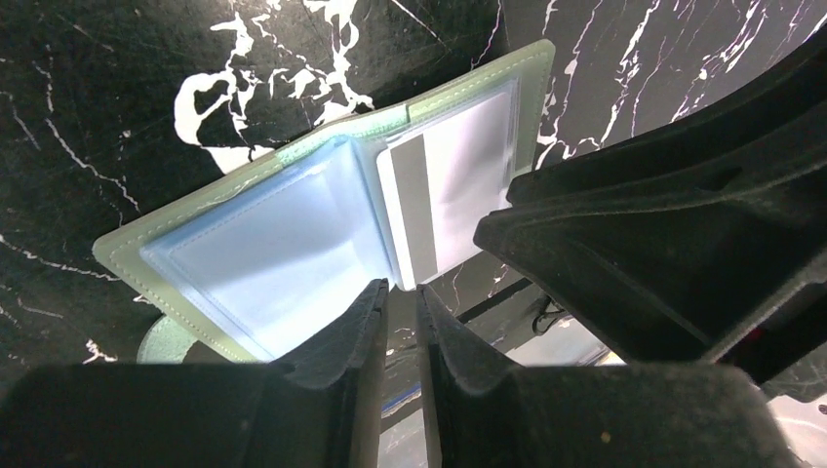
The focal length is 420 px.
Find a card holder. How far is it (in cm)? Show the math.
Pixel: (254, 292)
Endpoints: (163, 310), (538, 121)
Size in the image = sqrt((538 - 163)^2 + (310 - 121)^2) = 420 px
Actual size ≈ 17.0 cm
Distance = focal length * actual size / size in the image = 420 * 17.0 / 420 = 17.0 cm
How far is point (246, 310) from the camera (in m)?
0.160
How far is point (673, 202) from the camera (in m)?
0.108
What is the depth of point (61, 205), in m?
0.106
